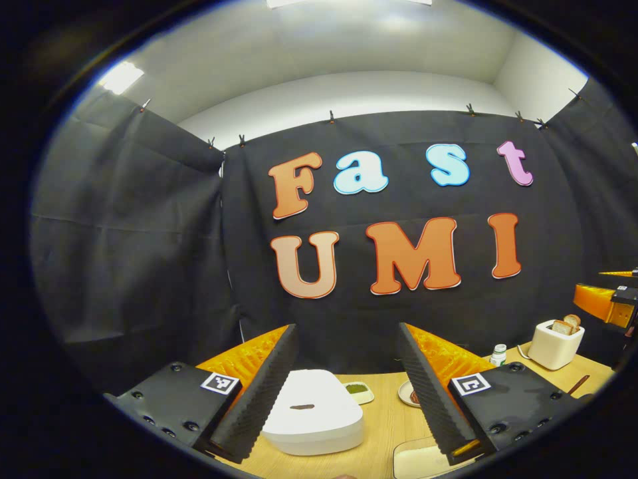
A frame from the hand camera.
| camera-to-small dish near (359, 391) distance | 56.1 cm |
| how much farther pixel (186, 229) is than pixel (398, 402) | 39.3 cm |
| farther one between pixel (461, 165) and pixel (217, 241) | pixel (217, 241) |
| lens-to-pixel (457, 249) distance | 66.8 cm |
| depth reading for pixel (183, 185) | 87.3 cm |
